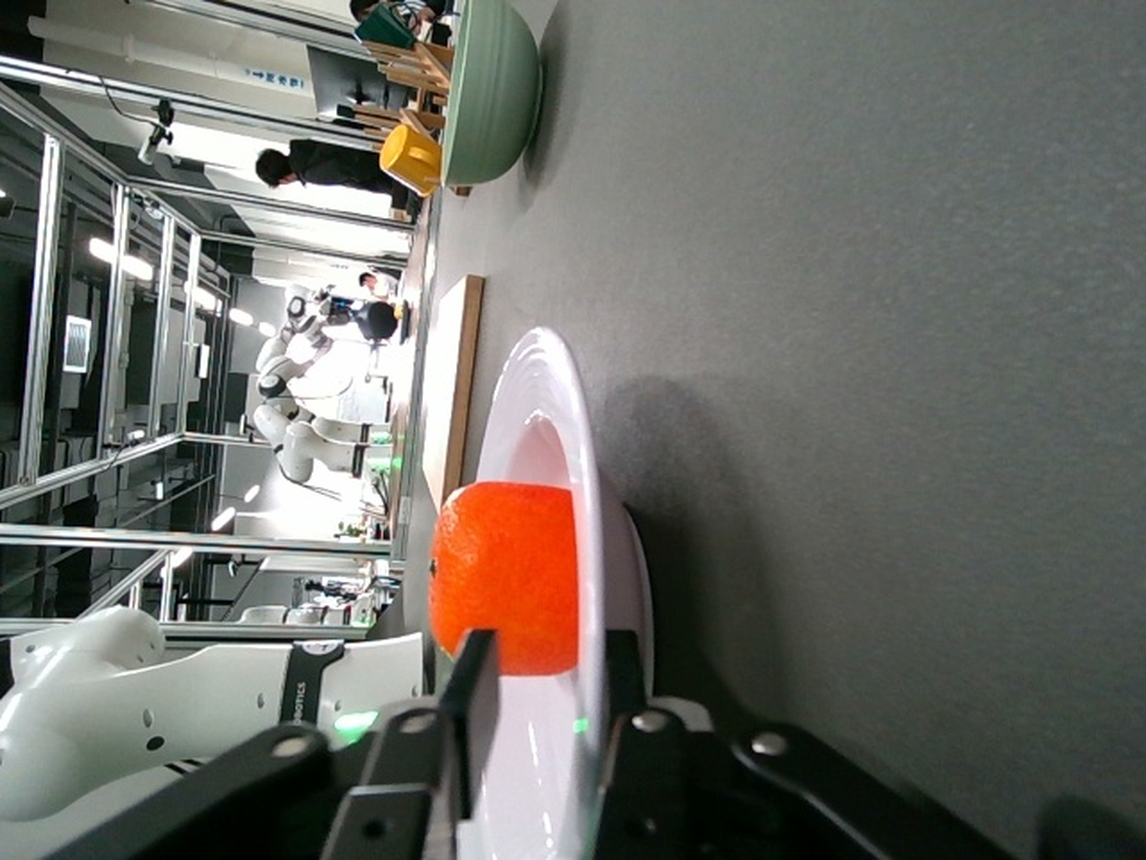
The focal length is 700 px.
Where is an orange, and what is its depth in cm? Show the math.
Location: (505, 579)
Edges: (504, 482), (504, 674)
Span in the image = 674 - 482 = 192 px
Actual span ≈ 5.6 cm
Distance from the camera = focal length * actual span / span in the image = 700 * 5.6 / 192 = 20.4 cm
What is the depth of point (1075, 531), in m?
0.088
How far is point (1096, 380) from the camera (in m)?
0.088
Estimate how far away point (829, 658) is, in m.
0.131
